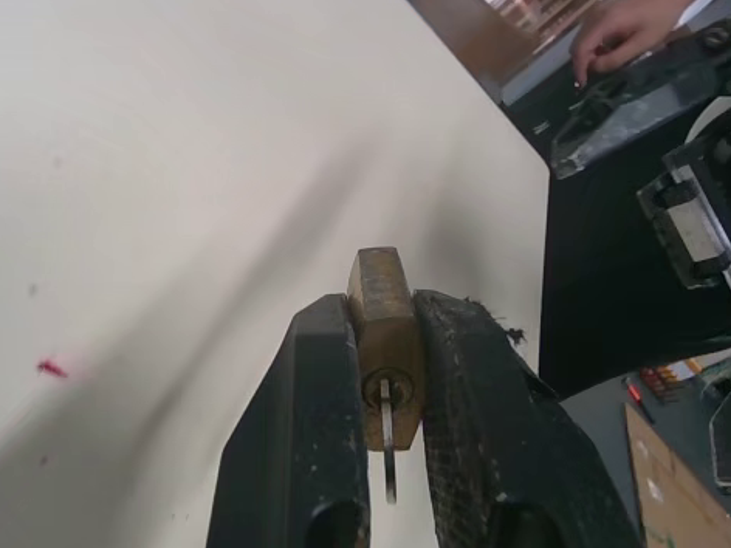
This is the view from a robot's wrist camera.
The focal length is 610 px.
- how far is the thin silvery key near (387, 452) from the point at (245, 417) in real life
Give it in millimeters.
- 25 mm.
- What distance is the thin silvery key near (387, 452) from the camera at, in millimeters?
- 88 mm.
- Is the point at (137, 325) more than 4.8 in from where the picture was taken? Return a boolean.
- True
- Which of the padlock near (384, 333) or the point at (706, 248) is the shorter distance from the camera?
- The padlock near (384, 333).
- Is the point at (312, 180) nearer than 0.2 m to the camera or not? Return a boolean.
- False
